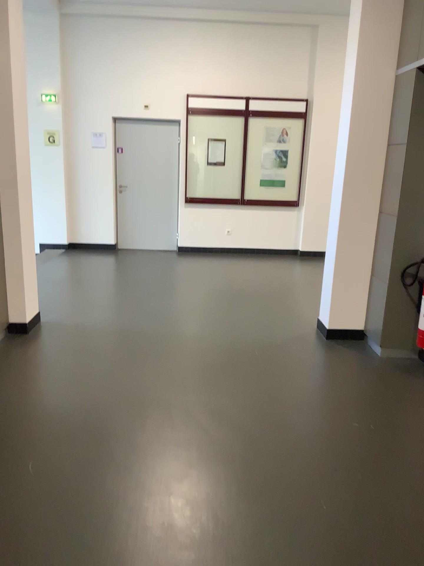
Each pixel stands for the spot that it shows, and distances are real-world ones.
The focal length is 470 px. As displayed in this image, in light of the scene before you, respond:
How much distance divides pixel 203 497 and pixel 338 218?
8.19 feet

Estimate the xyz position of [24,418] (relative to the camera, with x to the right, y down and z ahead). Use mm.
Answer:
(-1049, 759, 2619)

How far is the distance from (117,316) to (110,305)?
1.13ft

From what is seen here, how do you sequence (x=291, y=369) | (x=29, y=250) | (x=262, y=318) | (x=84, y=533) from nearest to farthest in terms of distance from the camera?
(x=84, y=533) < (x=291, y=369) < (x=29, y=250) < (x=262, y=318)

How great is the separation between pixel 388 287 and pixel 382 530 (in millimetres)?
2011

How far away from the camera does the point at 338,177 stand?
374cm

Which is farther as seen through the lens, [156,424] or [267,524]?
[156,424]

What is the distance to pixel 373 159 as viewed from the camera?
3656 mm

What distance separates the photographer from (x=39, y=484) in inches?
82.4

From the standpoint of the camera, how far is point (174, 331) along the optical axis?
403cm

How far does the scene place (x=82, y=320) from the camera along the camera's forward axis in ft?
13.8

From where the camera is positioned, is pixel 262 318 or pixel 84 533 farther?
pixel 262 318

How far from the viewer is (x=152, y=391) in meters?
2.98

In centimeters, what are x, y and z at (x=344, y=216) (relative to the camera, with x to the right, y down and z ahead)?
(105, -52, 377)

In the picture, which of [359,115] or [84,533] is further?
[359,115]

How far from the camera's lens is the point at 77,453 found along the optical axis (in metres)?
2.32

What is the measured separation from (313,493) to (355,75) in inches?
114

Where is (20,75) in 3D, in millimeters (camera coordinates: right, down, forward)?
(-1439, -1535, 3510)

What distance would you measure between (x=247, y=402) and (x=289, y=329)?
141 cm

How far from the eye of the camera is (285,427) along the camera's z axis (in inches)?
104

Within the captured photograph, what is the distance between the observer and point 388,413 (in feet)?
9.29

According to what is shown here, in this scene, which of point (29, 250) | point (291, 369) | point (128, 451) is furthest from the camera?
point (29, 250)

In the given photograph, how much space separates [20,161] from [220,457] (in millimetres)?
2656
